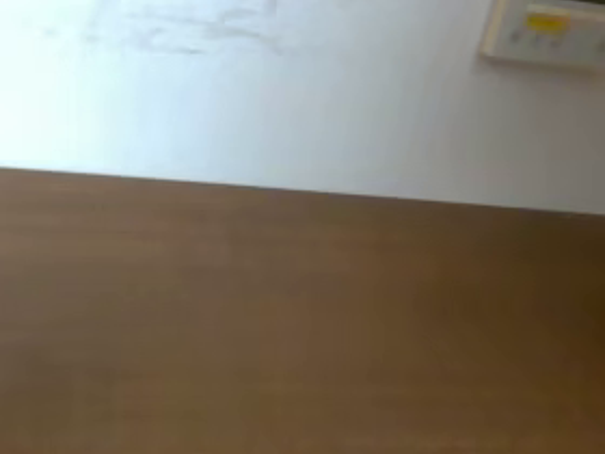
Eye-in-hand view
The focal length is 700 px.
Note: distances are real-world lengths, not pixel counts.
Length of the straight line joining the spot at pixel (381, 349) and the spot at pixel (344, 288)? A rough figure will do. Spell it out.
Seven centimetres.
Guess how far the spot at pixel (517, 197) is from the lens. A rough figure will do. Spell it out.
Seventy-three centimetres.
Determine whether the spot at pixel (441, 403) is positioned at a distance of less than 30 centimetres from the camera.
No.
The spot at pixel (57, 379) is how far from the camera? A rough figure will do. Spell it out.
Thirty-six centimetres.
